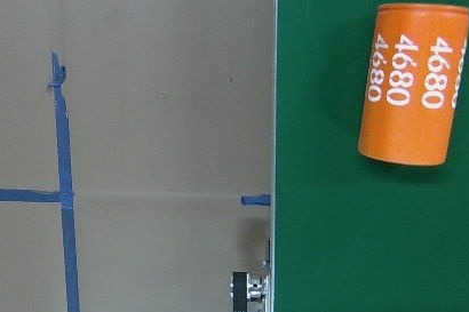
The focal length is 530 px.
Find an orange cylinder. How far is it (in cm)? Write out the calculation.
Pixel: (419, 40)
Opposite edges: (401, 162), (425, 3)
Size in pixels = √((425 − 401)² + (162 − 3)²) = 161 px
Real size ≈ 8.3 cm
Depth = focal length × real size / size in pixels = 530 × 8.3 / 161 = 27.3 cm
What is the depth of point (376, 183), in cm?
31.6
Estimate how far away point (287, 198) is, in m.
0.323
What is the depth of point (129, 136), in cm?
40.3
